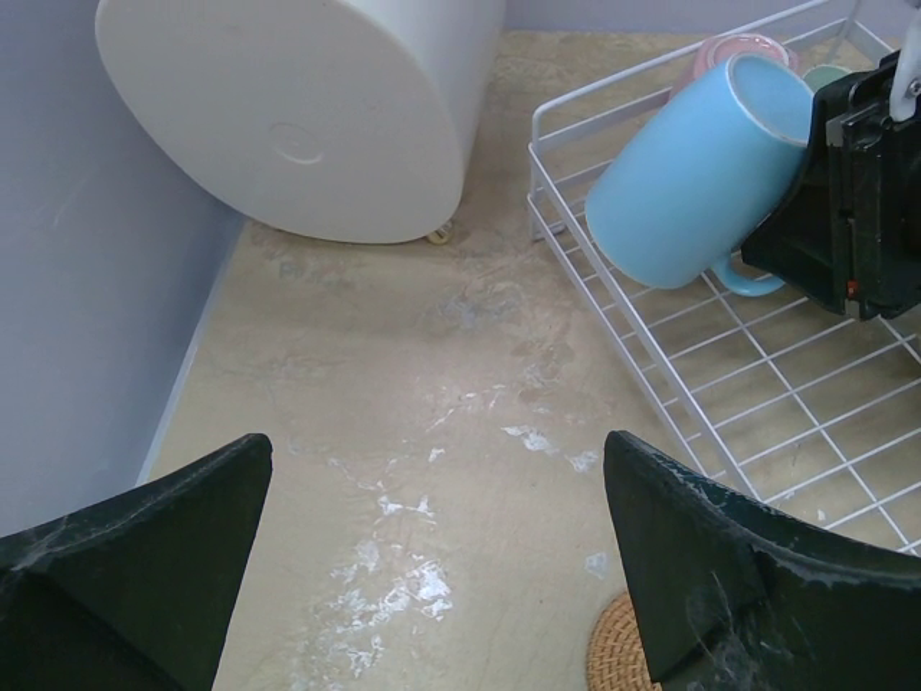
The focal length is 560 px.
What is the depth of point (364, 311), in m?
0.466
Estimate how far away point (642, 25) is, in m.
0.571
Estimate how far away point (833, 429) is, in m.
0.387
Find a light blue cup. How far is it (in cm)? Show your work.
Location: (711, 164)
Endpoints: (676, 287), (715, 67)
Span in pixels = √((715 - 676)² + (287 - 67)²) = 223 px
Physical span ≈ 11.4 cm
Depth = focal length × physical span / span in pixels = 560 × 11.4 / 223 = 28.6 cm
